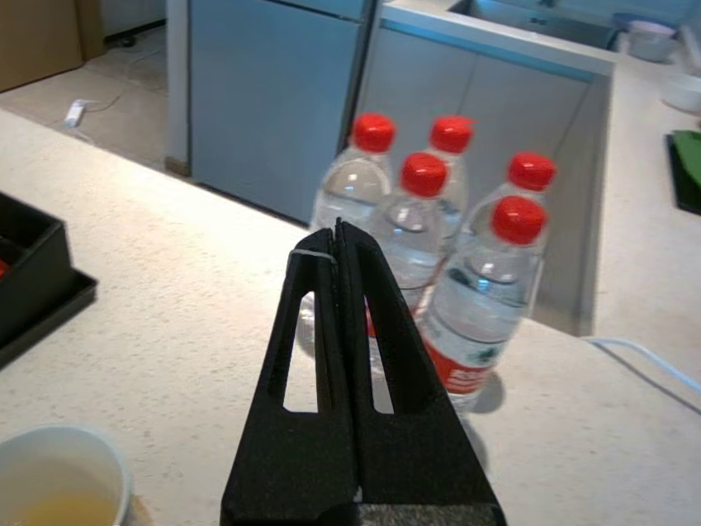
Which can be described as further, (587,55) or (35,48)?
(35,48)

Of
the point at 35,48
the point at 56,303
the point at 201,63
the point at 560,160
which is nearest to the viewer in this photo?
the point at 56,303

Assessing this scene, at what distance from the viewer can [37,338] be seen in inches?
16.97

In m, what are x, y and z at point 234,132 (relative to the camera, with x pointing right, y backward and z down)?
(-0.380, -1.703, -0.425)

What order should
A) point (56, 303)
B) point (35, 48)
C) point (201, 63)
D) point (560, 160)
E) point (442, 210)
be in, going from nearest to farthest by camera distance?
point (442, 210), point (56, 303), point (560, 160), point (201, 63), point (35, 48)

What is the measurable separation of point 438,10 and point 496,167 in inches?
17.72

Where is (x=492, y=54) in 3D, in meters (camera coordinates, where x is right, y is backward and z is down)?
(0.354, -1.387, -0.528)

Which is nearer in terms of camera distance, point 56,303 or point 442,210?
point 442,210

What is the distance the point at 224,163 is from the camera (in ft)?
5.837

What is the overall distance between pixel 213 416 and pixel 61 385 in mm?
129

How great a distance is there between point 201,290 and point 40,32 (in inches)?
97.29

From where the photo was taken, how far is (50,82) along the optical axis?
7.839 ft

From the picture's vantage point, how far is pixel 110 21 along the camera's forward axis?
2.723m

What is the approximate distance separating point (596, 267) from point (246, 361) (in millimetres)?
441

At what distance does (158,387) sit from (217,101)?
1416mm

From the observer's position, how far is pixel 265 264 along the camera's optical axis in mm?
563

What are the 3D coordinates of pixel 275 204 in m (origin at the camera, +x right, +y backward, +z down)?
(-0.259, -1.786, -0.197)

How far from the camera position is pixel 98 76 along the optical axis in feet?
8.161

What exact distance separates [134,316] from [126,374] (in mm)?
66

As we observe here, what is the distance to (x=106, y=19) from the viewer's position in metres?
2.697

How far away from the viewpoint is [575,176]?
1456mm

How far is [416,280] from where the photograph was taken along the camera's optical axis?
1.300 feet

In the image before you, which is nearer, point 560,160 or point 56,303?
point 56,303
